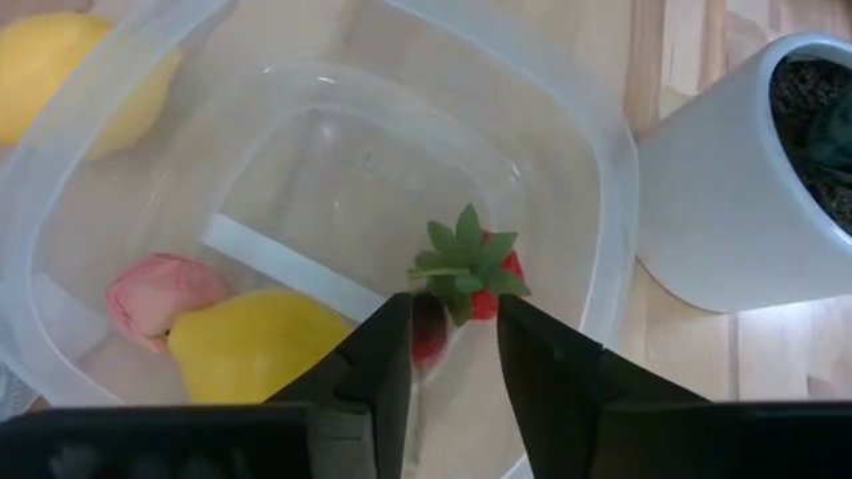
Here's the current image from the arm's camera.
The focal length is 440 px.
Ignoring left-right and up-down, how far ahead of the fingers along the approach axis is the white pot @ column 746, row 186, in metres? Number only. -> 0.048
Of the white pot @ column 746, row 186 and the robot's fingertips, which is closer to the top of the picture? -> the white pot @ column 746, row 186
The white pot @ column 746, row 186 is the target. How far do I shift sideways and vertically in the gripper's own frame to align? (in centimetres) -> 9.9 right / 2.1 up
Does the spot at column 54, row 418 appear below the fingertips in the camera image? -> yes
